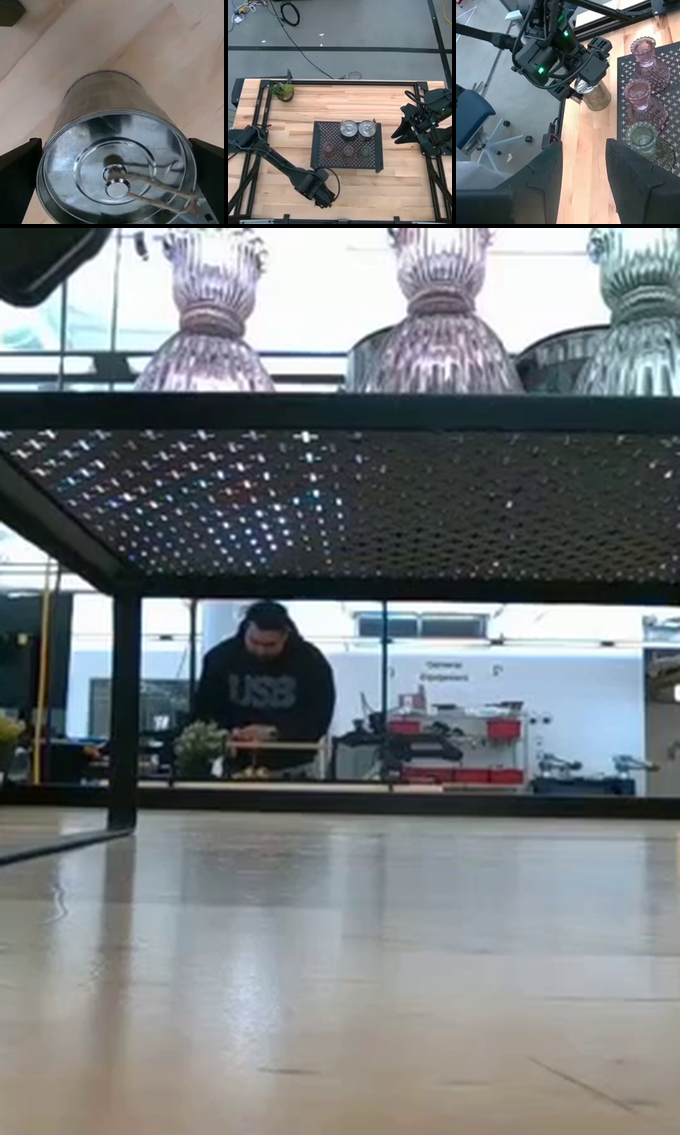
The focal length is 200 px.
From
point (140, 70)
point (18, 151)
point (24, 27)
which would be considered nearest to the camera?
point (18, 151)

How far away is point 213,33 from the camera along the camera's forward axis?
16.0 centimetres

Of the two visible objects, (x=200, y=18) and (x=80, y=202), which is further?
(x=200, y=18)

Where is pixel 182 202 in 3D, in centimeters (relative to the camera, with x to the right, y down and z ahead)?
(3.5, 4.6, 10.3)

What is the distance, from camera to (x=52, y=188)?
0.10m

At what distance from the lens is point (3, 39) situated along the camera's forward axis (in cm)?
14.6

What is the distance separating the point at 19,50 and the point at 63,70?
0.04 metres

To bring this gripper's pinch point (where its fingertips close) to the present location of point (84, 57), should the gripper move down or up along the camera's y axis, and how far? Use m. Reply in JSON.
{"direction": "up", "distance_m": 0.063}

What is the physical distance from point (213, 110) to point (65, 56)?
0.451 ft

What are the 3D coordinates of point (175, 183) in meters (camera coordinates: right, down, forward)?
(0.032, 0.036, 0.102)

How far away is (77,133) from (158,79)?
104 mm

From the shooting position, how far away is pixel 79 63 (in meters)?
0.16

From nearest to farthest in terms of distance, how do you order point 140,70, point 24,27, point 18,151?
point 18,151 → point 24,27 → point 140,70

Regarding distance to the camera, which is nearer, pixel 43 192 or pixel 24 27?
pixel 43 192

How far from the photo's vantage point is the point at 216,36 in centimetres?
16.2

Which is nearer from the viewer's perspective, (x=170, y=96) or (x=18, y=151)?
(x=18, y=151)

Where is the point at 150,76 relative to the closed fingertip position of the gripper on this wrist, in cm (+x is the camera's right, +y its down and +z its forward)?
(2.8, -5.0, 5.9)

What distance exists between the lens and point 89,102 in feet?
0.33

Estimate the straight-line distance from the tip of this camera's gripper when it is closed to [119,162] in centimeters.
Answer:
1.5

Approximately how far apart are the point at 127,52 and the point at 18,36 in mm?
83

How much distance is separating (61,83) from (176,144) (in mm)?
106

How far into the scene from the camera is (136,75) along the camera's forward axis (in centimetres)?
16.7

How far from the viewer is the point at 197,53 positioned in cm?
16.5

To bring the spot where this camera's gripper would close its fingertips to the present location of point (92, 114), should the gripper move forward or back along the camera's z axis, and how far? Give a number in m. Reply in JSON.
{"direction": "back", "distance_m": 0.025}

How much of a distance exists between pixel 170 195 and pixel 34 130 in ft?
0.41

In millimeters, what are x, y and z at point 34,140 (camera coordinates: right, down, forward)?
(-38, 14, 97)

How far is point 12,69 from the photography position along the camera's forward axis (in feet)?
0.51
